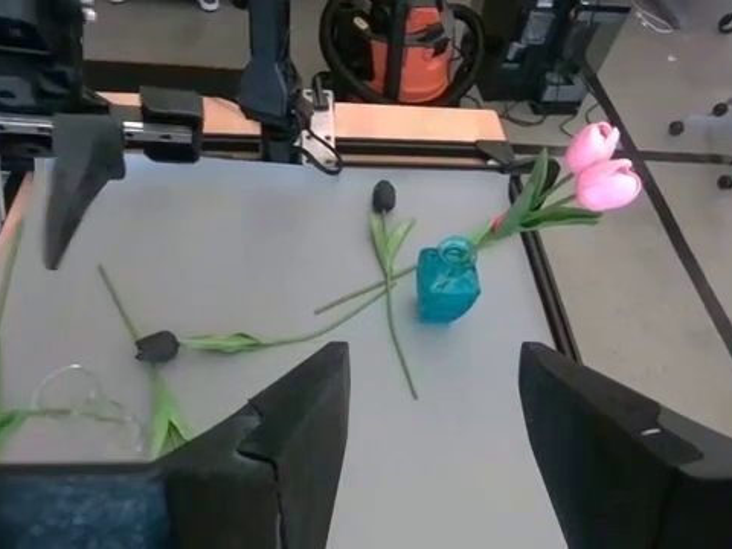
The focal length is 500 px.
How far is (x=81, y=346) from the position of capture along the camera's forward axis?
1.891 feet

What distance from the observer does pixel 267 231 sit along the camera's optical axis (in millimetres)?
694

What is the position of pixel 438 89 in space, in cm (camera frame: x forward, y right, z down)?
(202.6, 30.0, -76.3)

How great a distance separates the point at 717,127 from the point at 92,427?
9.361 feet

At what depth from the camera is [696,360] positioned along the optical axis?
1.62 metres

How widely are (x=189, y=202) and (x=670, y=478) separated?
28.53 inches

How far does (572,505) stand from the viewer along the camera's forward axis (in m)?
0.08

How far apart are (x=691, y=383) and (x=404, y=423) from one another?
145.8 cm

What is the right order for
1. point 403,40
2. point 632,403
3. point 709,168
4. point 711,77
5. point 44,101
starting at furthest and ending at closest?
point 711,77 > point 709,168 > point 403,40 > point 44,101 > point 632,403

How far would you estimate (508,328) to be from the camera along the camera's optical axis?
0.64 metres

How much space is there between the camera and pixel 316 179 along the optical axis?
758mm

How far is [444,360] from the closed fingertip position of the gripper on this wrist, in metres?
0.52

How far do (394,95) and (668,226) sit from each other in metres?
1.25

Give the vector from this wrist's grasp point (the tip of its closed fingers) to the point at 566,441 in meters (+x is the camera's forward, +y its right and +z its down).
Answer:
(-0.027, 0.018, 0.009)

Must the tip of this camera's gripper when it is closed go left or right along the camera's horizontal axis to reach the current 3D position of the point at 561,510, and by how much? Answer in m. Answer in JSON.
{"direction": "right", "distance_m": 0.019}

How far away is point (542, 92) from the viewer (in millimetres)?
2285

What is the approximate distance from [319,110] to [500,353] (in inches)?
19.60

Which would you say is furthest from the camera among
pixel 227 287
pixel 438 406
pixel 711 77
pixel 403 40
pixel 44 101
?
pixel 711 77

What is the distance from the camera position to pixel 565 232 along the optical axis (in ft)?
6.25

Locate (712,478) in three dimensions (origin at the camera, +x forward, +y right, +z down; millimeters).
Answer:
(52, 38, 23)

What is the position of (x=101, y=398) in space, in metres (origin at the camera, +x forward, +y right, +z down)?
(0.544, -0.286, 0.135)

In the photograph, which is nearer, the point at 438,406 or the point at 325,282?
the point at 438,406

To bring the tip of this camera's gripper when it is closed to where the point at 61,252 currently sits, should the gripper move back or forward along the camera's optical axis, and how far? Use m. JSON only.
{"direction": "forward", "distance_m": 0.147}

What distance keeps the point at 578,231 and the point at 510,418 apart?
5.066 feet

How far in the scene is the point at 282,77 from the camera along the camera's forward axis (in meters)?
0.63

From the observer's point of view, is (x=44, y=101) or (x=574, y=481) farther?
(x=44, y=101)

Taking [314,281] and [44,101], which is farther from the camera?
[314,281]
